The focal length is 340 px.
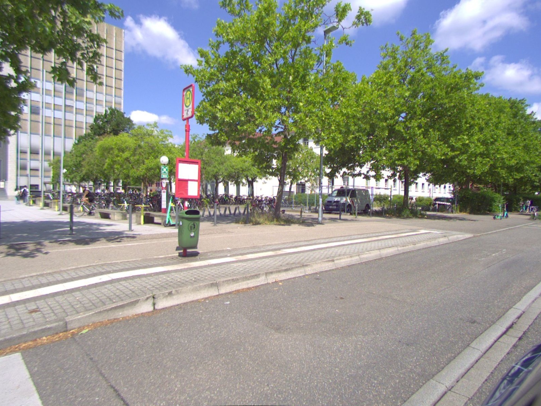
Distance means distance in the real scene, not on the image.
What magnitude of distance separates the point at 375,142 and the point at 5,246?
65.1 ft

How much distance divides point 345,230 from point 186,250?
697cm

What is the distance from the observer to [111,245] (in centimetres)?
723

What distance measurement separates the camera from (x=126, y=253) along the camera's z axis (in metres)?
6.58

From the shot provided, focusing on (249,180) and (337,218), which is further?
(249,180)

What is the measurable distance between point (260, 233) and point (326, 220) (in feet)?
23.5

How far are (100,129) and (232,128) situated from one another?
70330mm

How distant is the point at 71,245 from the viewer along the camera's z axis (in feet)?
23.6

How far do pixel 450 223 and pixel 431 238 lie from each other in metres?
9.93

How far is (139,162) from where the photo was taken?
23.3 m

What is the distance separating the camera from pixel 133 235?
8.71 meters

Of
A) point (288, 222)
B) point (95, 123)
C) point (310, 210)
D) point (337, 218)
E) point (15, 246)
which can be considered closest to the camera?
point (15, 246)

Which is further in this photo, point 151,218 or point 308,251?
point 151,218

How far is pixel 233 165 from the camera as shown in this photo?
34787 mm

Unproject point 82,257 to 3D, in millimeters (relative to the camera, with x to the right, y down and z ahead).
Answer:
(-3436, 955, 5982)

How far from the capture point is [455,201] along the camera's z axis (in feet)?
111

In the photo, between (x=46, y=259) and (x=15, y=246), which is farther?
(x=15, y=246)

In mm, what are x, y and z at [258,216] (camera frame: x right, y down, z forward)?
(-563, 577, 14940)

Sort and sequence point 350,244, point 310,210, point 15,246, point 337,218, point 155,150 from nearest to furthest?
1. point 15,246
2. point 350,244
3. point 337,218
4. point 155,150
5. point 310,210

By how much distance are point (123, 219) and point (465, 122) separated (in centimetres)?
1993

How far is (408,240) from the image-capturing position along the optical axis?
10.3 meters

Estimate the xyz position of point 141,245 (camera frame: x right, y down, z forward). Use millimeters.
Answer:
(-2930, 929, 7504)

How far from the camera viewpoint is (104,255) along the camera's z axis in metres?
6.22
